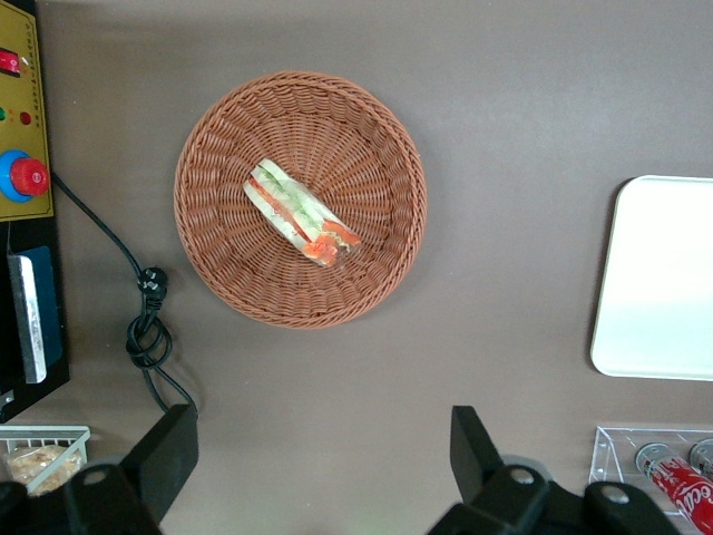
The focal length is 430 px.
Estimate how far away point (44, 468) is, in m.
0.59
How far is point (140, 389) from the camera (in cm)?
61.1
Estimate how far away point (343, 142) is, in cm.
51.8
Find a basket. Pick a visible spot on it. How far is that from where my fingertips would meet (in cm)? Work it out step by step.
Where the fingertips would meet: at (327, 411), depth ≈ 16.3 cm
Basket: at (223, 145), depth ≈ 51.5 cm
Forward = object depth − fingertip depth = 51.5 − 16.3 = 35.2 cm
Right of the fingertips ≈ -15.1 cm
Down from the fingertips ≈ -20.5 cm
Total distance = √(forward² + right² + down²) = √(35.2² + (-15.1)² + (-20.5)²) = 43.4 cm
